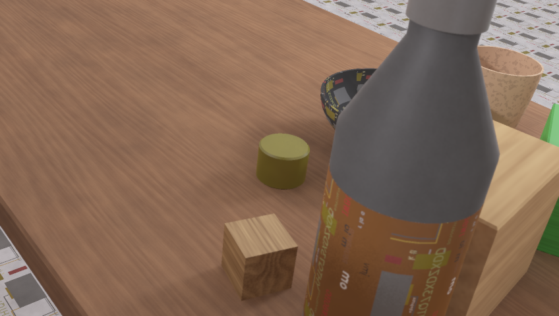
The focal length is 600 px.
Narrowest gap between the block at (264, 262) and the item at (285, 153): 7.3 centimeters
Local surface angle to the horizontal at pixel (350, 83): 70 degrees
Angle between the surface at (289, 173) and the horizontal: 90 degrees
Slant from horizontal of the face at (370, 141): 64 degrees
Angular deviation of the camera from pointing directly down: 59 degrees
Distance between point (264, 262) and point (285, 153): 11.9 centimeters
